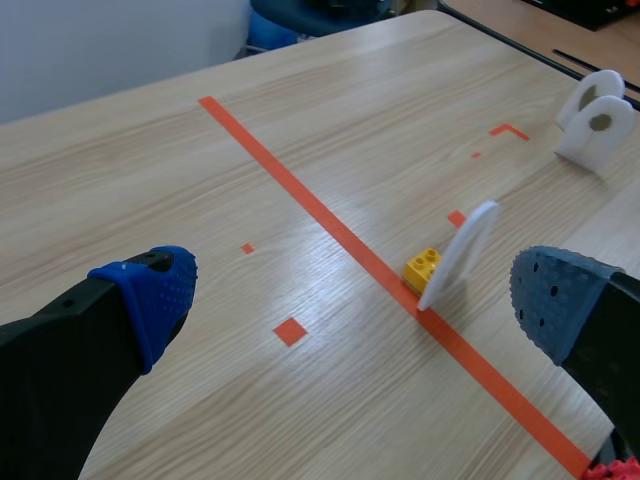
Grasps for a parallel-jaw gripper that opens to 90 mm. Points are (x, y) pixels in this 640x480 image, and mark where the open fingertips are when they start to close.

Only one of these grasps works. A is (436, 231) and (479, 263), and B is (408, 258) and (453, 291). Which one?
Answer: A

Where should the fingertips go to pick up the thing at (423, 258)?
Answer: [[450, 227], [482, 252]]

